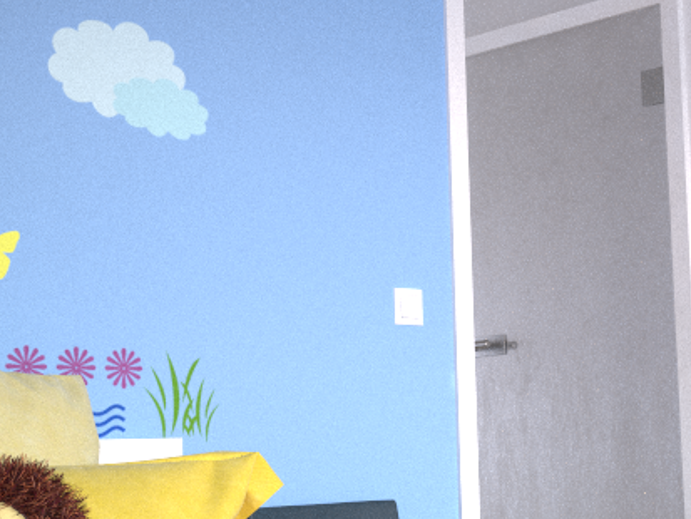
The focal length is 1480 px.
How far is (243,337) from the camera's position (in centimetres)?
298

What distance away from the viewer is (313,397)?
3068 millimetres

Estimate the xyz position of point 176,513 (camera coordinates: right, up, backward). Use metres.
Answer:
(-0.23, -0.35, -2.06)

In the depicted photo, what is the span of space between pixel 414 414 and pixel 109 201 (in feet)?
2.76

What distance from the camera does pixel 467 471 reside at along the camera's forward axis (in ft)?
10.8

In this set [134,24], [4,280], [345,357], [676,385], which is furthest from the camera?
[676,385]

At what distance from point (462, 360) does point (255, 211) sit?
2.05 feet

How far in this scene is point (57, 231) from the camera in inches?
108

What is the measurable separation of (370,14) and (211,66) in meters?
0.46

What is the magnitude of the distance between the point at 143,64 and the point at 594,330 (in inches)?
71.8

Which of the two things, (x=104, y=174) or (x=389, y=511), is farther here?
(x=389, y=511)

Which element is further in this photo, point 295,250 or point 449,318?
point 449,318

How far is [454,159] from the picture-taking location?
3.38 meters

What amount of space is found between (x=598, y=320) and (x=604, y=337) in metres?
0.06

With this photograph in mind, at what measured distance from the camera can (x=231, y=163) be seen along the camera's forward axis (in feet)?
9.88

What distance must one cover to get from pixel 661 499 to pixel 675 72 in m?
1.19

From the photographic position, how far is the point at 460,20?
3.45m

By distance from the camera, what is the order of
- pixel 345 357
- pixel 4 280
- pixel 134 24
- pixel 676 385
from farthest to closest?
pixel 676 385 > pixel 345 357 > pixel 134 24 > pixel 4 280

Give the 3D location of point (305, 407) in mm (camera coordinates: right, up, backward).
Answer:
(-80, -303, -3052)

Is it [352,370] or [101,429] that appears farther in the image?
[352,370]

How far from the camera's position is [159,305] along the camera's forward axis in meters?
2.87

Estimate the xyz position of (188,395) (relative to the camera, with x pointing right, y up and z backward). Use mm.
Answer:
(-299, -262, -2883)

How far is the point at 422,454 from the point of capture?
323 cm
